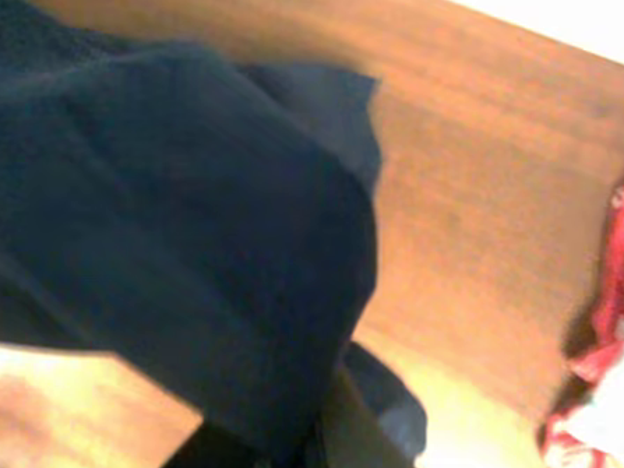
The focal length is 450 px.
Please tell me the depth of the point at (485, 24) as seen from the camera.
568 millimeters.
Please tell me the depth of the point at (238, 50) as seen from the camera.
568 millimeters.
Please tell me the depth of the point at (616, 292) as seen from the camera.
481 millimeters.
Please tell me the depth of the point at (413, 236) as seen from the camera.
519 millimeters.
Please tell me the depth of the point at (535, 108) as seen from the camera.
546 millimeters.
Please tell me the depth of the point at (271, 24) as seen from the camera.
574 millimeters.
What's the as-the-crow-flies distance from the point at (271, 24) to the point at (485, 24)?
266 millimeters.
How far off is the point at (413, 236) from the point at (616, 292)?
211 millimeters.
